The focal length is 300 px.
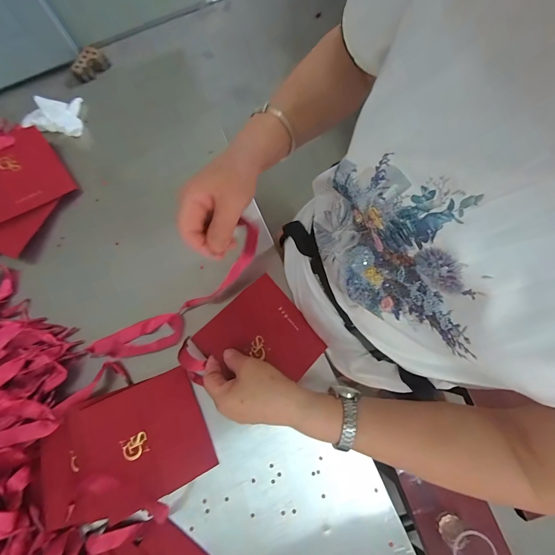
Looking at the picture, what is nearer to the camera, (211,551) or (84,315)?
(211,551)

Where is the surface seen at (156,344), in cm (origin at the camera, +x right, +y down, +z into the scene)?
(-18.2, 10.1, 43.8)

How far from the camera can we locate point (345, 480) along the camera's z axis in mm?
397

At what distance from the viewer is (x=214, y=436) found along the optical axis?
403 millimetres

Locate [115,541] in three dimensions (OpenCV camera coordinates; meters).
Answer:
(-0.204, 0.332, 0.366)

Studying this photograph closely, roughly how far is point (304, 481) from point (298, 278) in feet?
0.881

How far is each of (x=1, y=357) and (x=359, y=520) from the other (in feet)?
1.666

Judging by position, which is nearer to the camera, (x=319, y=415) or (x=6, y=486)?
(x=319, y=415)

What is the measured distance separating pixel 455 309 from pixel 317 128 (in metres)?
0.253

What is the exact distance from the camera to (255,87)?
171.6 centimetres

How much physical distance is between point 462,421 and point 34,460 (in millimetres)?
498

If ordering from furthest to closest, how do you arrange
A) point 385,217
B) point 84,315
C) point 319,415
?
point 84,315
point 319,415
point 385,217

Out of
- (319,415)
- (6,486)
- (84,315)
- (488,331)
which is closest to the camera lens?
(488,331)

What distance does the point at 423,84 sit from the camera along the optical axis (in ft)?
0.598

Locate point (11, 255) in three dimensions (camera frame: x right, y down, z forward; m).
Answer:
(-0.431, -0.036, 0.462)

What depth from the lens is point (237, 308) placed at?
398 millimetres

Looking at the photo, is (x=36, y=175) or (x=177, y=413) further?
(x=36, y=175)

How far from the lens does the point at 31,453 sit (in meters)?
0.368

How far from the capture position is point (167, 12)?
1.608m

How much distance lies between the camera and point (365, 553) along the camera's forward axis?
0.379 m

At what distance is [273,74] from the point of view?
175.6 centimetres

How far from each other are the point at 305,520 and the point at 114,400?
294mm

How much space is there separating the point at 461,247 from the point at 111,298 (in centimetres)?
47.6
